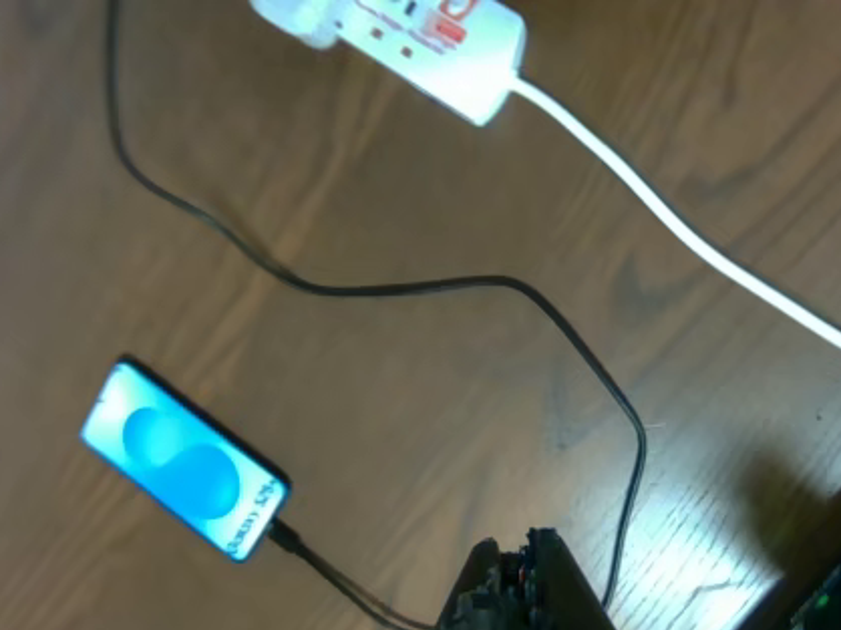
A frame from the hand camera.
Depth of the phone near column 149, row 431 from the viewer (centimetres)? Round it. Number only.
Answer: 46
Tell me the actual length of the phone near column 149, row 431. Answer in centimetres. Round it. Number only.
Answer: 16
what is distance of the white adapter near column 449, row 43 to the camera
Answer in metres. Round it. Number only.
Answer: 0.38
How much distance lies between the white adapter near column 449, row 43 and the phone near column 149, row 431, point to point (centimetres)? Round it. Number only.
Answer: 33
